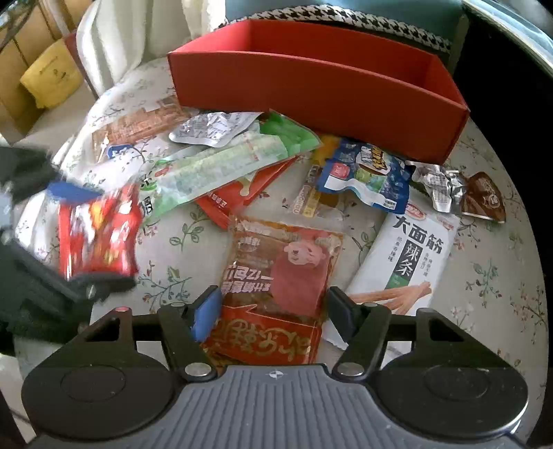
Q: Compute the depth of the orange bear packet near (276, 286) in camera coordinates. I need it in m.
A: 0.137 m, roughly.
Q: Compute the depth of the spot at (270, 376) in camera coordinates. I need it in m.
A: 0.055 m, roughly.
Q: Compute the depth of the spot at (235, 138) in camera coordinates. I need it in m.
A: 0.201 m, roughly.
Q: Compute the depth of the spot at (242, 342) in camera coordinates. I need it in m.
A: 0.127 m, roughly.
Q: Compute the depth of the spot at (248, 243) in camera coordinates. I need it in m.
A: 0.159 m, roughly.
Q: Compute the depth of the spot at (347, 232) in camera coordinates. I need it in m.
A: 0.183 m, roughly.
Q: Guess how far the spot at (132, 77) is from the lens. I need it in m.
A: Around 0.335 m.
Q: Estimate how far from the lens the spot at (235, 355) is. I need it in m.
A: Roughly 0.125 m.
